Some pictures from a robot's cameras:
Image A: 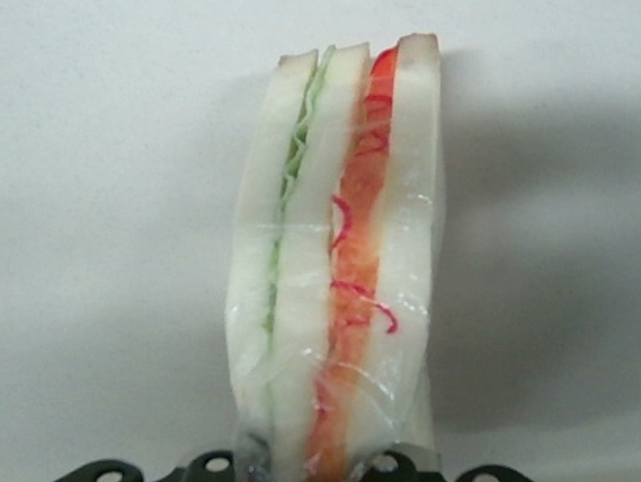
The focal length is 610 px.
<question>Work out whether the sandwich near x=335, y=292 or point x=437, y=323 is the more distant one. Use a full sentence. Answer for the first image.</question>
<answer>Out of the sandwich near x=335, y=292 and point x=437, y=323, the one further from the camera is point x=437, y=323.</answer>
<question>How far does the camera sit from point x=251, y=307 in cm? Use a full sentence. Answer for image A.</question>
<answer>The camera sees point x=251, y=307 at a depth of 12.6 centimeters.</answer>
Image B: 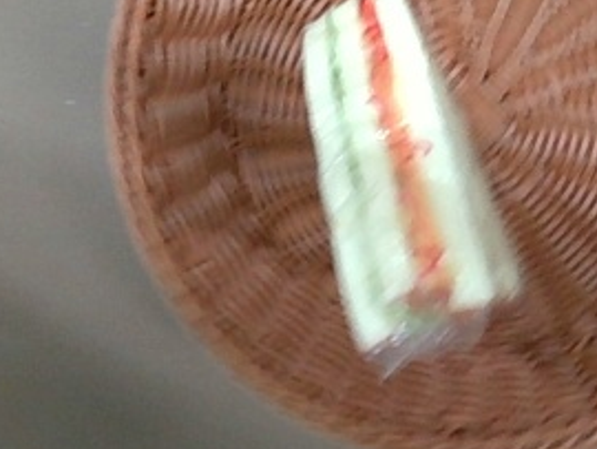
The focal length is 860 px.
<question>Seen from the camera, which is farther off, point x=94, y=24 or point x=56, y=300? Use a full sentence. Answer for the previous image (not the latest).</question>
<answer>Given point x=94, y=24 and point x=56, y=300, the farther one from the lens is point x=56, y=300.</answer>
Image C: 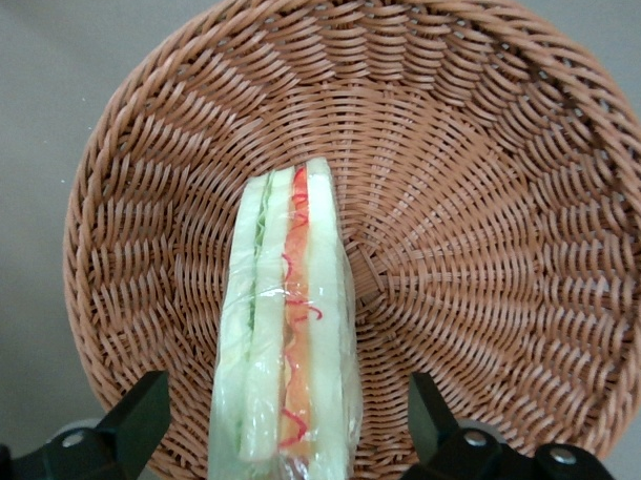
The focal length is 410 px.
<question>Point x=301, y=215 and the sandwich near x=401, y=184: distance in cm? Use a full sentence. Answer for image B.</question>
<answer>The estimated distance from the sandwich near x=401, y=184 to point x=301, y=215 is 10.7 centimeters.</answer>
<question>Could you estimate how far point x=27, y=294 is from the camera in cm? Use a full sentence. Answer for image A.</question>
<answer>The distance between the lens and point x=27, y=294 is 24.6 centimeters.</answer>
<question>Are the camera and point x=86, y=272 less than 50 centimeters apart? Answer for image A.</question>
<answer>Yes</answer>
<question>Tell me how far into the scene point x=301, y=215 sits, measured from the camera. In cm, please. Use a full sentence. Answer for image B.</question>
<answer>The distance from the camera to point x=301, y=215 comes out to 39.8 centimeters.</answer>
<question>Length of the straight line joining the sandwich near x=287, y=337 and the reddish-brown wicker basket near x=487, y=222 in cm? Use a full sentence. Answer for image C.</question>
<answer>A straight line from the sandwich near x=287, y=337 to the reddish-brown wicker basket near x=487, y=222 would be 13.6 centimeters long.</answer>
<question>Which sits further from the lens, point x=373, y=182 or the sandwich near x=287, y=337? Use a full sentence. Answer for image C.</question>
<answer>Of the sandwich near x=287, y=337 and point x=373, y=182, the camera is farther from point x=373, y=182.</answer>
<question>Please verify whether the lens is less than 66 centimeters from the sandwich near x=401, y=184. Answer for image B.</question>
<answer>Yes</answer>
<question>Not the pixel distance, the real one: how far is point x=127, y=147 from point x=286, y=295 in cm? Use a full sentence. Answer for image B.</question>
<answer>The direct distance between point x=127, y=147 and point x=286, y=295 works out to 9.9 centimeters.</answer>
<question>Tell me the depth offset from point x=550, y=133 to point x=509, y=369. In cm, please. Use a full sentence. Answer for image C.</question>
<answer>Relative to point x=550, y=133, point x=509, y=369 is further back by 3.8 centimeters.</answer>
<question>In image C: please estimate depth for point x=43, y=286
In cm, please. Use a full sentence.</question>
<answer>Seen from the camera, point x=43, y=286 lies at a depth of 27.0 centimeters.</answer>
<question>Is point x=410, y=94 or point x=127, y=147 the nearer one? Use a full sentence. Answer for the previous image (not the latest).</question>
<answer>Point x=410, y=94 and point x=127, y=147 differ in depth, and the closer of them is point x=410, y=94.</answer>
